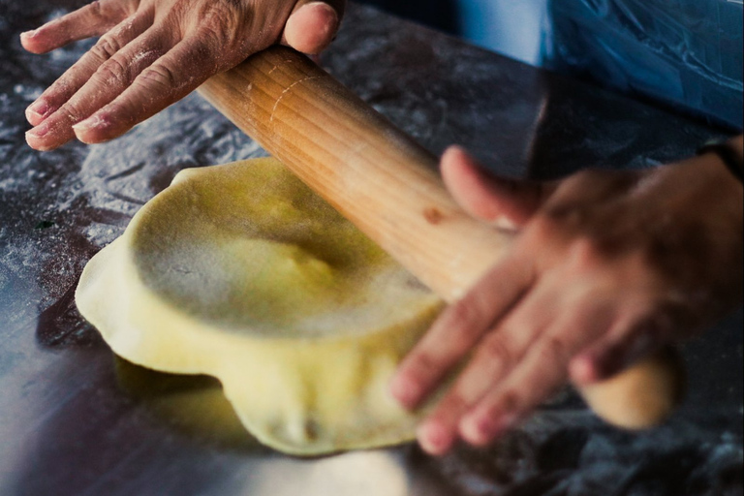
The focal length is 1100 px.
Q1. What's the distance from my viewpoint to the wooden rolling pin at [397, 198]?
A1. Depth: 58.0 cm.

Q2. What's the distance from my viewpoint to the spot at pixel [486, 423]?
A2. Depth: 47.0 cm.

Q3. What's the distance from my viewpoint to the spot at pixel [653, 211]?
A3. Depth: 50.0 cm.

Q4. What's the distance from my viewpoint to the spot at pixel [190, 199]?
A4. Depth: 68.0 cm.

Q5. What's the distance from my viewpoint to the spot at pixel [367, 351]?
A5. Depth: 57.6 cm.

